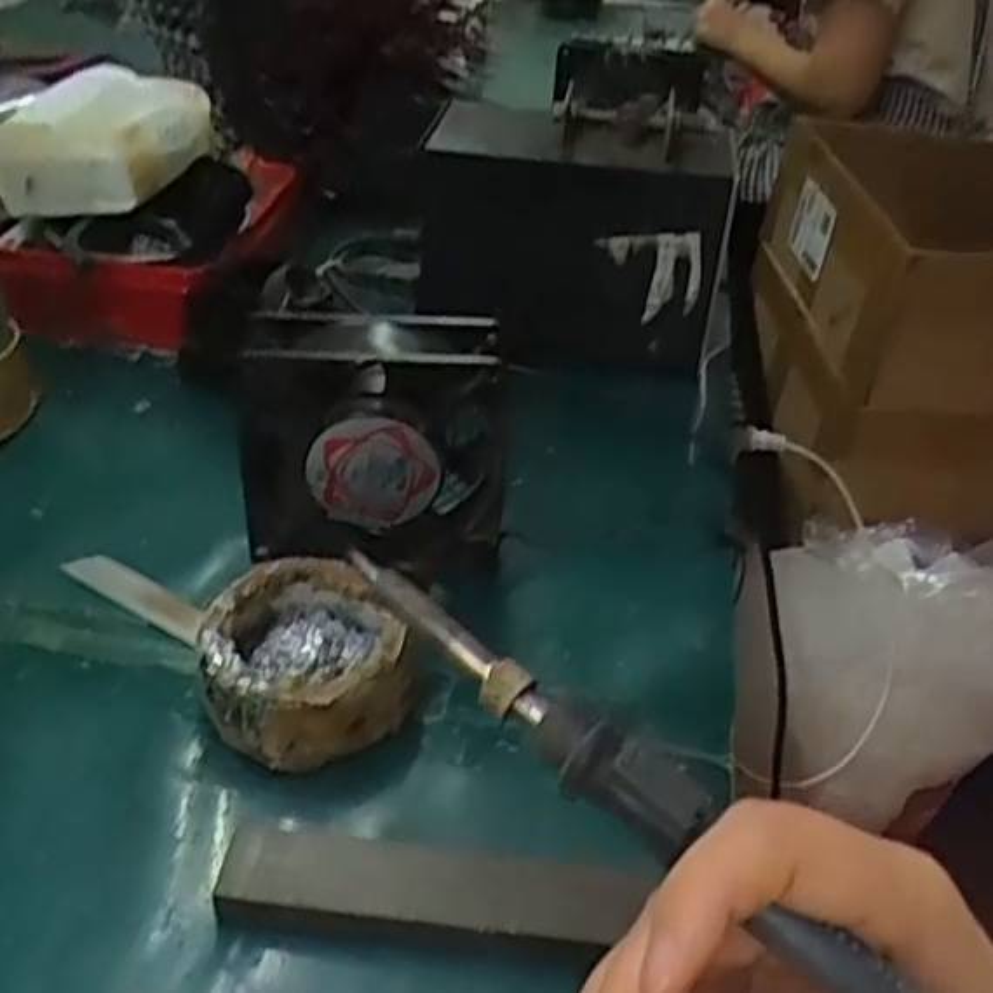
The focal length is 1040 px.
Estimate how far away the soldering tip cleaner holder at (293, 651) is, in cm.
43.2
